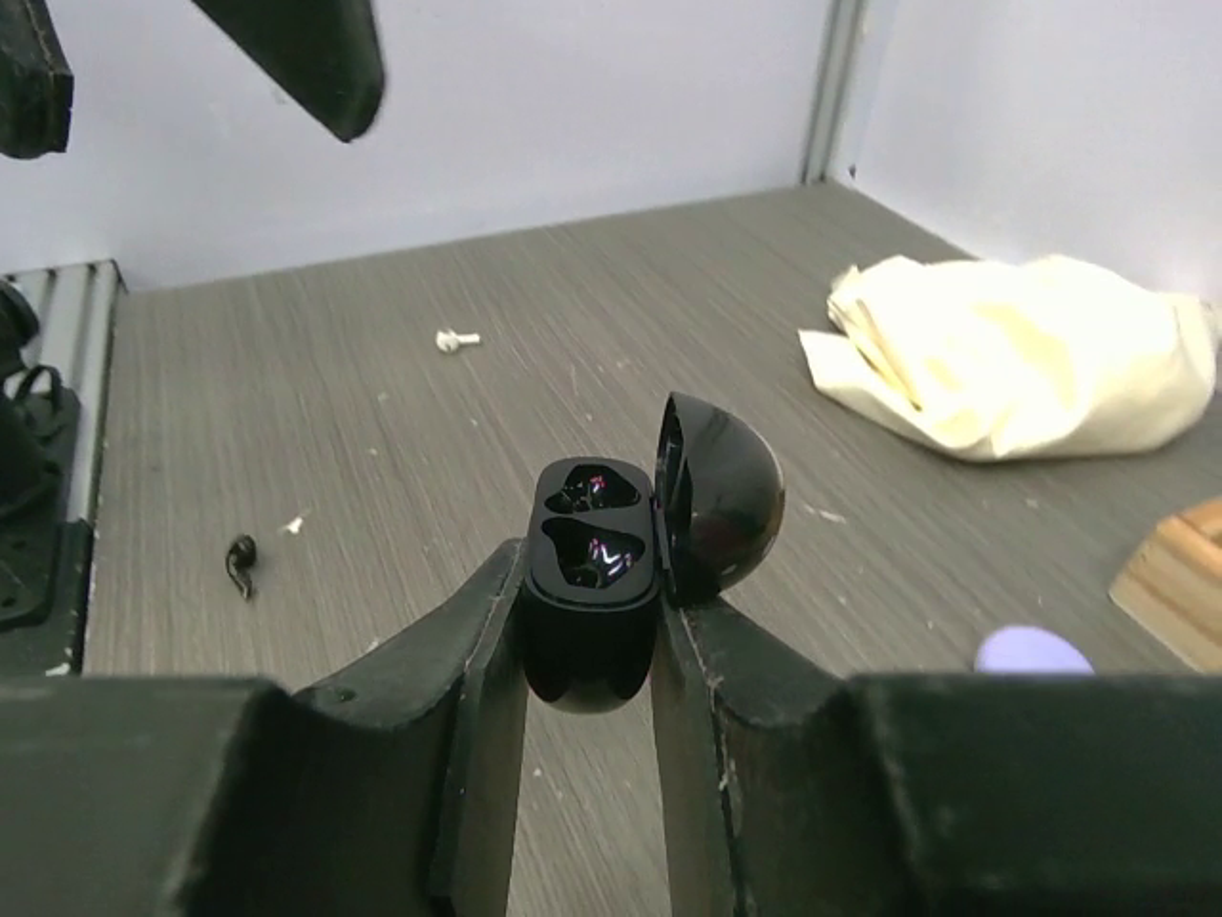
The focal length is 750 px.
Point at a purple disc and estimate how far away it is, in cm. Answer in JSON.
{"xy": [1033, 650], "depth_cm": 32.5}
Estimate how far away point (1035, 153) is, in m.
0.625
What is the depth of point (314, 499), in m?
0.420
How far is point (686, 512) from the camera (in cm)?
10.5
